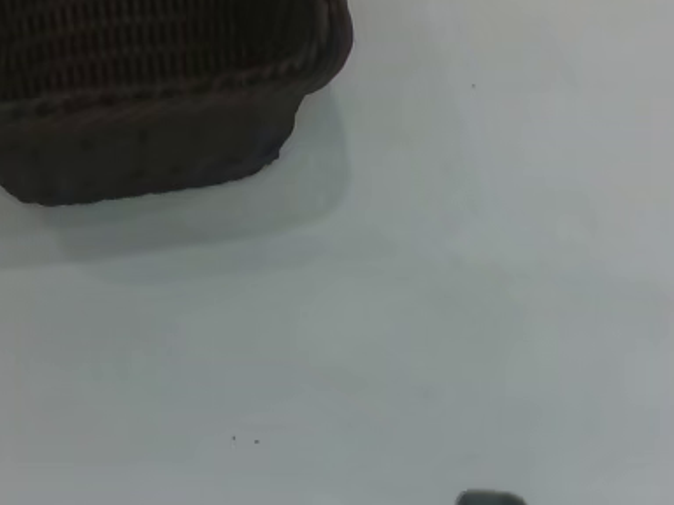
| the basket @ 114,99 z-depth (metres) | 0.427 |
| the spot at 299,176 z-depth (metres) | 0.537 |
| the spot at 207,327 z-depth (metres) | 0.486 |
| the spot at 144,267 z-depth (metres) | 0.501 |
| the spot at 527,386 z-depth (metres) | 0.481 |
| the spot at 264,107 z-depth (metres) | 0.450 |
